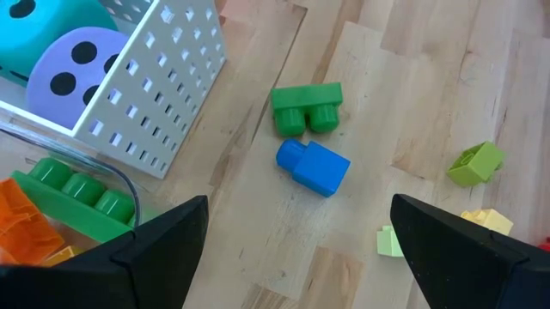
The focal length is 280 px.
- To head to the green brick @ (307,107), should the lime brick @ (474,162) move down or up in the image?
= up
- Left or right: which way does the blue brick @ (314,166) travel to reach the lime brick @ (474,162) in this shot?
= right
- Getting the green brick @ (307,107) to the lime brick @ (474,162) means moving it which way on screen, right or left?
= right
